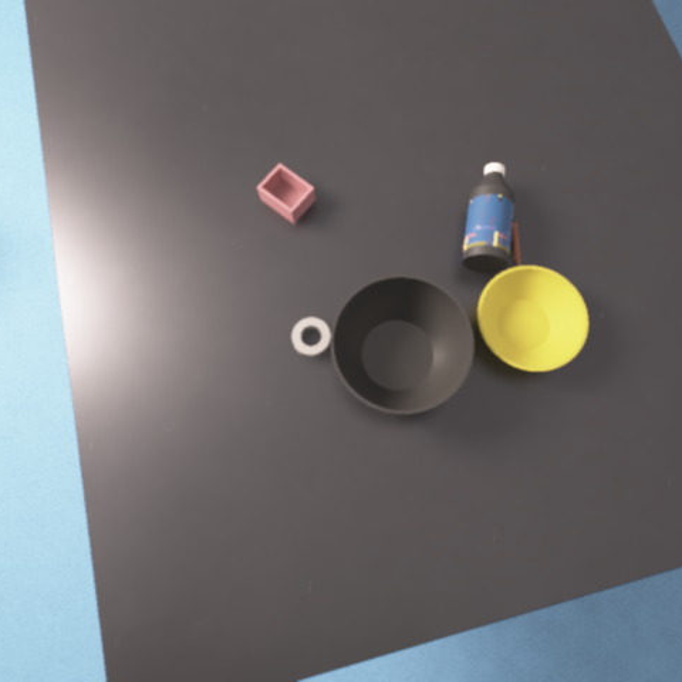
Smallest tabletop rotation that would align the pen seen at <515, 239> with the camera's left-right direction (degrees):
90°
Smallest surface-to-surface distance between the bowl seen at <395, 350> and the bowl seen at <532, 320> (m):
0.027m
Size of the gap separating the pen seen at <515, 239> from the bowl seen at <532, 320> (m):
0.028m
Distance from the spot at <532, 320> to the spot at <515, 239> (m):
0.132m
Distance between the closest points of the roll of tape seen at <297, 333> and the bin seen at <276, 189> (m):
0.166m
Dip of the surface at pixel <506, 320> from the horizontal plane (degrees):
1°
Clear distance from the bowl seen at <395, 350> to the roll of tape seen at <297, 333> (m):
0.023m
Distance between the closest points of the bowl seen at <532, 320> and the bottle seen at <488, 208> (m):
0.008m
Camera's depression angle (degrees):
75°
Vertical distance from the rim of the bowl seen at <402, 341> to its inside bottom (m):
0.077m
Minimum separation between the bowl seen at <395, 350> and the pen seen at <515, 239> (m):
0.146m
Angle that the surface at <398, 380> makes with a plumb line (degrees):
90°
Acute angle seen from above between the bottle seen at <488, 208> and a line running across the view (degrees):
80°
